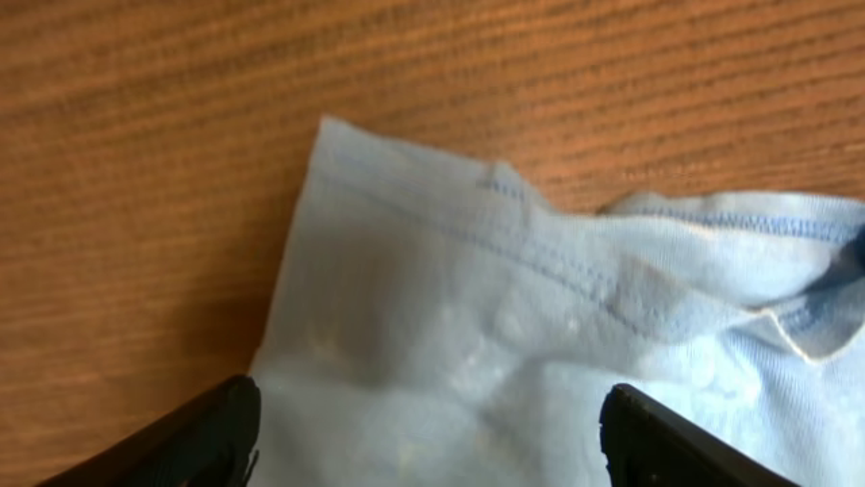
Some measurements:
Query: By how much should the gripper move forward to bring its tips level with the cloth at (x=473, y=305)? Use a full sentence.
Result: Counting only the direction the gripper points, the cloth at (x=473, y=305) is ahead of the jaw tips by 34 millimeters.
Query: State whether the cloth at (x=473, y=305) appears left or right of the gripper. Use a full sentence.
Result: With the gripper as reference, the cloth at (x=473, y=305) sits to the right.
